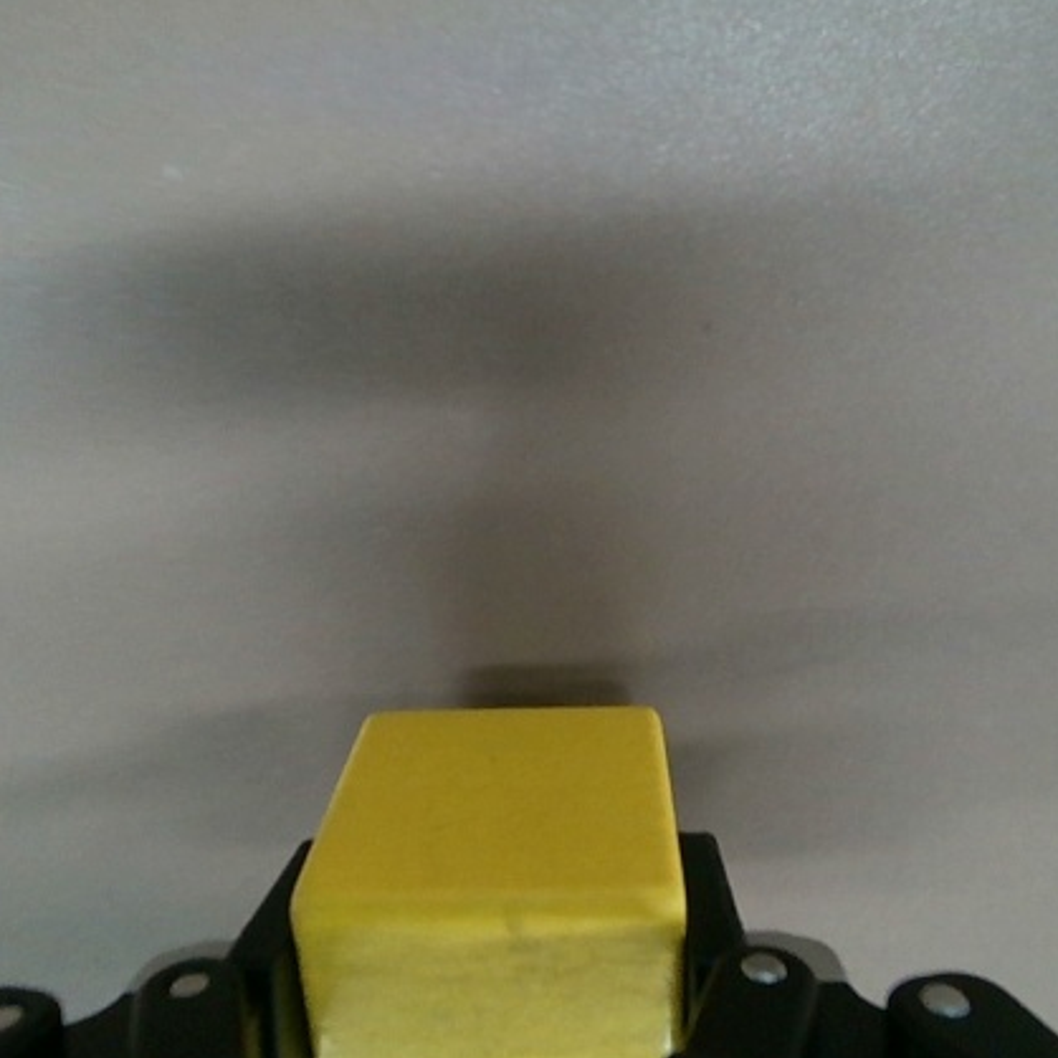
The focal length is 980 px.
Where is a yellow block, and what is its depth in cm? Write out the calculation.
Location: (489, 899)
Opposite edges: (292, 918), (684, 918)
Apparent size = 684 - 292 = 392 px
True size ≈ 4.8 cm
Distance from the camera = focal length × true size / apparent size = 980 × 4.8 / 392 = 12.0 cm
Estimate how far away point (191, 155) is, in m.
0.150
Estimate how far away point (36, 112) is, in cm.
14.9
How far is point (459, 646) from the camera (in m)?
0.177
